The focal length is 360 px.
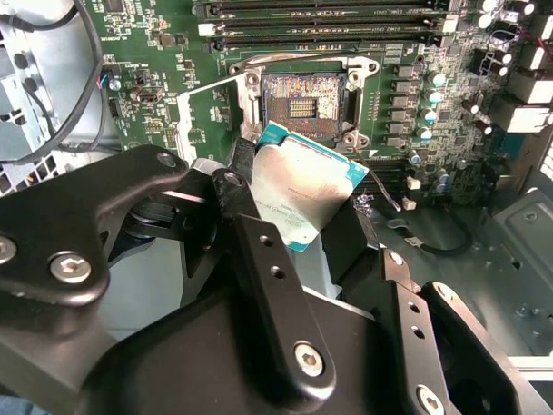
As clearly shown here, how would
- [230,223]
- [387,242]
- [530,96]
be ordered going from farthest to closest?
1. [387,242]
2. [530,96]
3. [230,223]

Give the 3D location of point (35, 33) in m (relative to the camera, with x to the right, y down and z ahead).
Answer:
(-0.166, -0.120, 0.242)

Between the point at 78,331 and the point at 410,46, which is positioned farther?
the point at 410,46

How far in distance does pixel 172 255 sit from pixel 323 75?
17.1 cm

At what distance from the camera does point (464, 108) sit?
0.856 feet

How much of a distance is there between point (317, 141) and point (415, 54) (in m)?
0.088

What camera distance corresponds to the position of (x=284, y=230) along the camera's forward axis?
153mm

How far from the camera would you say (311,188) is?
0.465ft

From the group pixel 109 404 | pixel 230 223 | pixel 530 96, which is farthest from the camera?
pixel 530 96

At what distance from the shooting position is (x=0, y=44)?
0.237 meters

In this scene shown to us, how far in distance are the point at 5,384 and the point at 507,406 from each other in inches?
3.88

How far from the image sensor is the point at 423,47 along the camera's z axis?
0.239 m

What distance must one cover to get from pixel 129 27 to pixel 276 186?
17.3cm

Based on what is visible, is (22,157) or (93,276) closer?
(93,276)

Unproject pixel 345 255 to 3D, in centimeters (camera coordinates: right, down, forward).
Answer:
(2.5, 1.8, 13.2)

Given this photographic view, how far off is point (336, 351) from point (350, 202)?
7.5 centimetres

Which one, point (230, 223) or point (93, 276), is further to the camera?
point (230, 223)

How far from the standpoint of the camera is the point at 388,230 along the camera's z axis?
0.972 ft

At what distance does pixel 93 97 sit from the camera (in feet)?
0.893

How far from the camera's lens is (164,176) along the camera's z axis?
9.9cm

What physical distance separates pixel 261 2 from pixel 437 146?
0.168 metres

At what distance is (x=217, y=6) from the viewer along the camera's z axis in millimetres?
216

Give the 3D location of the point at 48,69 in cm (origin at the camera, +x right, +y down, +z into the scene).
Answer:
(-16.7, -10.1, 25.7)
